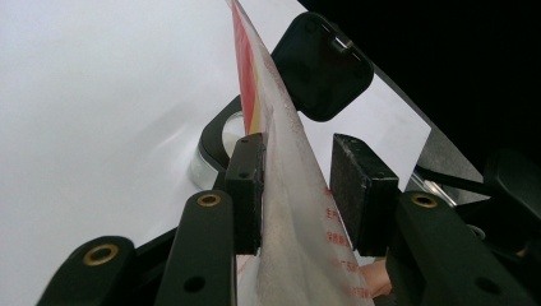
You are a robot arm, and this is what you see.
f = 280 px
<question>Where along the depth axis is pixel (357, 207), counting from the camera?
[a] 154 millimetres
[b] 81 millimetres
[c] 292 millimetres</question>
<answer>[b] 81 millimetres</answer>
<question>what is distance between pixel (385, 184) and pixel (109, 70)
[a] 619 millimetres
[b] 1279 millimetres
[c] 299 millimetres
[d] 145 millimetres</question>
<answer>[c] 299 millimetres</answer>
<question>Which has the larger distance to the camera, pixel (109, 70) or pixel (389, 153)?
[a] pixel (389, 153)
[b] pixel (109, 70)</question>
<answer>[a] pixel (389, 153)</answer>
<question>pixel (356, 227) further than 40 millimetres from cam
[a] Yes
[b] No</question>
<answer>[a] Yes</answer>
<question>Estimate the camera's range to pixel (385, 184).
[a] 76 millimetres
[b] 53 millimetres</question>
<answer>[a] 76 millimetres</answer>
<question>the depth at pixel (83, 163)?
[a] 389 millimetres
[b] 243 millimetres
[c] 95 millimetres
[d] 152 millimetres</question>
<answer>[b] 243 millimetres</answer>
